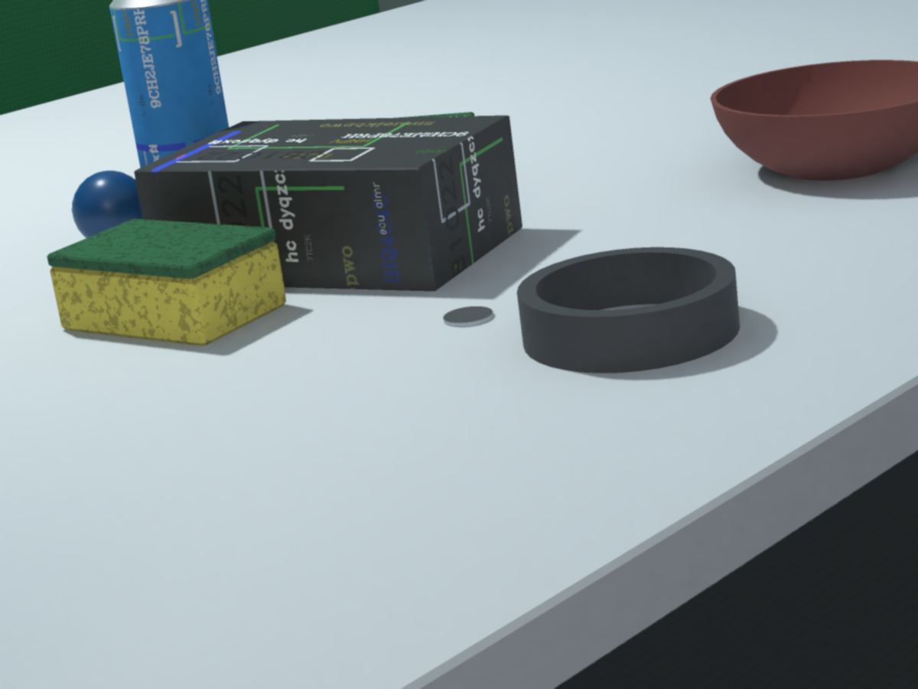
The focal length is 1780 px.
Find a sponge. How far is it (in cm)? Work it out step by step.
Location: (167, 280)
Edges: (51, 274), (284, 289)
Span in the image = √((284 − 51)² + (289 − 274)²) = 233 px
Actual span ≈ 11.1 cm
Depth = focal length × actual span ÷ span in the image = 1780 × 11.1 ÷ 233 = 84.8 cm
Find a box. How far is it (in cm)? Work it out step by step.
Location: (351, 194)
Edges: (141, 210), (519, 202)
Span in the image = √((519 − 141)² + (210 − 202)²) = 378 px
Actual span ≈ 19.2 cm
Depth = focal length × actual span ÷ span in the image = 1780 × 19.2 ÷ 378 = 90.4 cm
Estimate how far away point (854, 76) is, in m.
1.01
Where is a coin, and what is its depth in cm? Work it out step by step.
Location: (468, 316)
Edges: (443, 316), (493, 316)
Span in the image = 493 − 443 = 50 px
Actual span ≈ 2.3 cm
Depth = focal length × actual span ÷ span in the image = 1780 × 2.3 ÷ 50 = 81.9 cm
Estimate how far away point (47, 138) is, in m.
1.33
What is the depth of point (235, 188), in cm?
87.5
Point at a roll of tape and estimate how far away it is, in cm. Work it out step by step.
Location: (629, 328)
Edges: (520, 321), (738, 299)
Span in the image = √((738 − 520)² + (321 − 299)²) = 219 px
Actual span ≈ 9.0 cm
Depth = focal length × actual span ÷ span in the image = 1780 × 9.0 ÷ 219 = 73.2 cm
